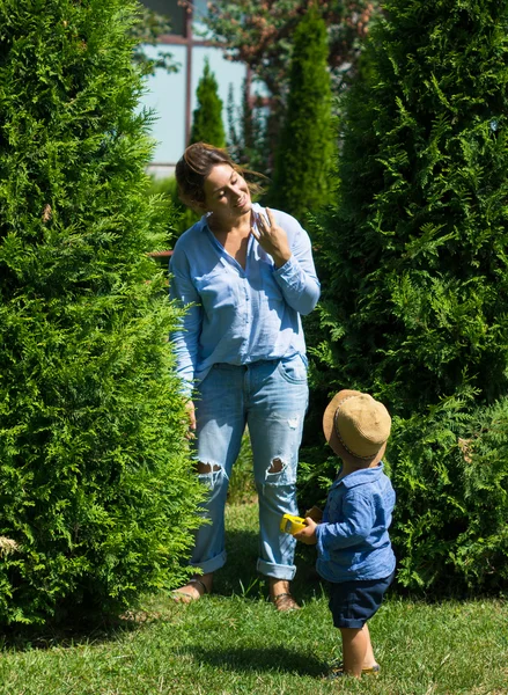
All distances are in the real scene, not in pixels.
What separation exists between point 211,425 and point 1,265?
1.87m

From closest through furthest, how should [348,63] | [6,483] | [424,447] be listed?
[6,483]
[424,447]
[348,63]

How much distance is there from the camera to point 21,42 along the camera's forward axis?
7344 millimetres

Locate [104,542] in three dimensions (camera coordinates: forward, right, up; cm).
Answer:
(759, -58, -76)

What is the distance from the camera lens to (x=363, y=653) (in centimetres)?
709

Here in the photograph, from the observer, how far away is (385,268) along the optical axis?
357 inches

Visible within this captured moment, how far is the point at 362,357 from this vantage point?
9219mm

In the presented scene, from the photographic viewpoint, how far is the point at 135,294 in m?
7.93

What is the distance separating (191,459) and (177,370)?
0.63 metres

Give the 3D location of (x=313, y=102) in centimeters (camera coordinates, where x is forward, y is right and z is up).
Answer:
(2766, 83, 346)

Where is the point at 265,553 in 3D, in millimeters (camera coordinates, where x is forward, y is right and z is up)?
(9242, 55, -970)

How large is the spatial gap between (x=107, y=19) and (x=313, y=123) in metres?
19.9

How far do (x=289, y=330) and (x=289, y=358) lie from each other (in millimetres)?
137

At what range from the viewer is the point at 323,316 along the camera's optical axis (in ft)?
30.3

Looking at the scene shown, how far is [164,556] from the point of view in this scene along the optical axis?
321 inches

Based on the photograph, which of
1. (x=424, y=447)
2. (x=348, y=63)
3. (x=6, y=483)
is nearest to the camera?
(x=6, y=483)

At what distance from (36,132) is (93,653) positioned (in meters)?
2.02

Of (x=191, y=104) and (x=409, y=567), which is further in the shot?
(x=191, y=104)

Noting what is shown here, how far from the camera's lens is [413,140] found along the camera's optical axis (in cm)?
902

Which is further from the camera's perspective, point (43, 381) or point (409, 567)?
point (409, 567)

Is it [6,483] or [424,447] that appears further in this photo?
[424,447]

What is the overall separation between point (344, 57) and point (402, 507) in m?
26.0

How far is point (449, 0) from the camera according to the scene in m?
8.93
